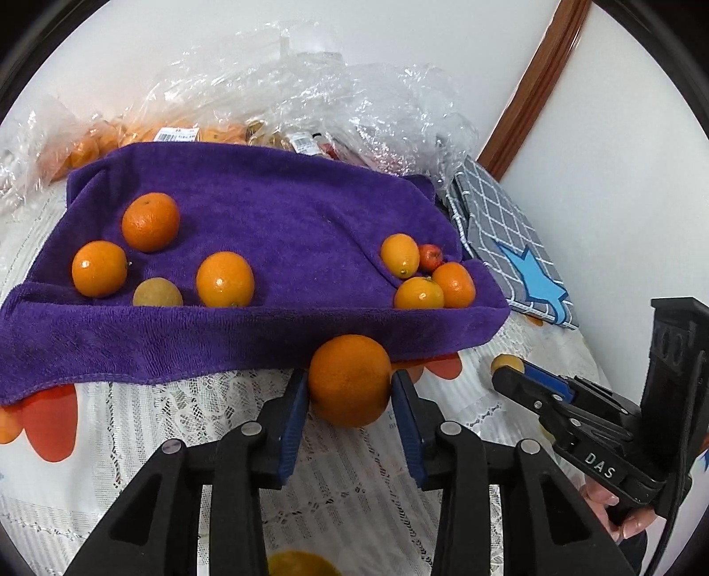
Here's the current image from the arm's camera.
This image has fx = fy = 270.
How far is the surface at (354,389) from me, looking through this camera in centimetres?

10.5 cm

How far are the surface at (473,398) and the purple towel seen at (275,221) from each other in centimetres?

20.3 cm

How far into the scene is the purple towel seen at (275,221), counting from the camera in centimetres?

20.8 cm

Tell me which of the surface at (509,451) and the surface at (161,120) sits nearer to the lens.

the surface at (509,451)

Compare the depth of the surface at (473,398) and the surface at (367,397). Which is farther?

the surface at (473,398)

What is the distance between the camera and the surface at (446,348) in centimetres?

17.8 cm

